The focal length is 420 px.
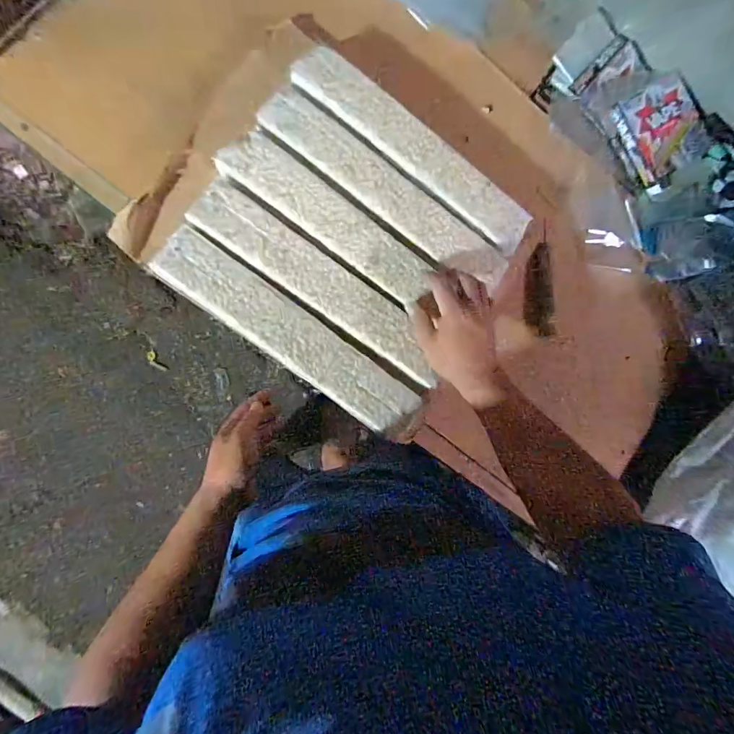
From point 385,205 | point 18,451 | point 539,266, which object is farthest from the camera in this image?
point 18,451

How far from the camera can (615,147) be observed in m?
0.664

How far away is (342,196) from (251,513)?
395 millimetres

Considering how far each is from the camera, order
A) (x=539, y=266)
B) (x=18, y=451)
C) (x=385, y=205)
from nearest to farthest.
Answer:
(x=385, y=205), (x=539, y=266), (x=18, y=451)

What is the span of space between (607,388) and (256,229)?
1.880ft

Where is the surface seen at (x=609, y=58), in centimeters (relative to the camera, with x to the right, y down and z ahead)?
(38.2, -48.6, 66.6)

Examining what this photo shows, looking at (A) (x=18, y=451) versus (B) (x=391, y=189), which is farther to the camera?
(A) (x=18, y=451)

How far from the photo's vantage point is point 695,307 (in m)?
0.654

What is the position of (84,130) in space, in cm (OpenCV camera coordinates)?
(-36.6, -30.7, 54.8)

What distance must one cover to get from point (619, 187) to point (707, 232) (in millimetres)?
146

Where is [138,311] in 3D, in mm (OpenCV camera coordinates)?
(-687, -166, 1268)

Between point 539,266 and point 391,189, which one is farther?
point 539,266

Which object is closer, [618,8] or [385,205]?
[385,205]

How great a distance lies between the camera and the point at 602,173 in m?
0.669

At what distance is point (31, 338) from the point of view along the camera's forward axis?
130.9 cm

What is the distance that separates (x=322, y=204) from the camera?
0.527 m

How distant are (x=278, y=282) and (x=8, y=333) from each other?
50.53 inches

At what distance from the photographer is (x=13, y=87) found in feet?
1.681

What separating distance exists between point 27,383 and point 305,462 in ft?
4.045

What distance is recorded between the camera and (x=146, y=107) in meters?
0.591

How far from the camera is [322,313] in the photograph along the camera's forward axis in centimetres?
52.4

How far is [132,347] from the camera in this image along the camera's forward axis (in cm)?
129.1

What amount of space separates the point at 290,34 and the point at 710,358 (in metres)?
0.769
